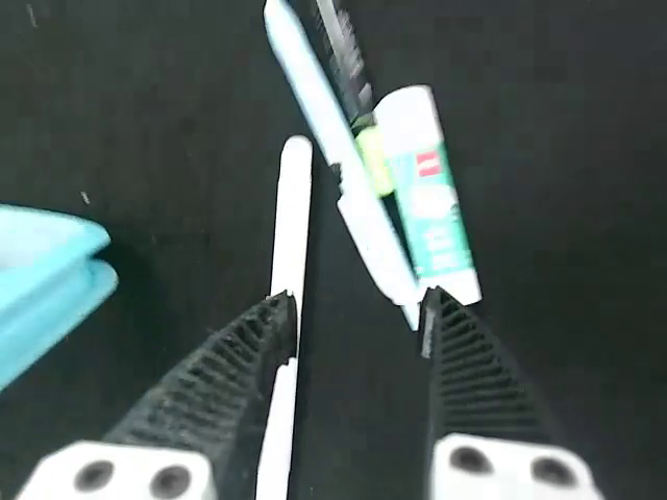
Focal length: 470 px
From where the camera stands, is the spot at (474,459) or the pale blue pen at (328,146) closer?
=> spot at (474,459)
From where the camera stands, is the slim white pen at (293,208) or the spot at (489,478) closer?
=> spot at (489,478)
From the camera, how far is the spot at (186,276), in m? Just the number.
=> 0.185
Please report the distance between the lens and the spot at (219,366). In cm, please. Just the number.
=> 10.2
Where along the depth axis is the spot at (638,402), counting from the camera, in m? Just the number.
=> 0.174
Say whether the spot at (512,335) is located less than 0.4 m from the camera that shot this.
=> yep
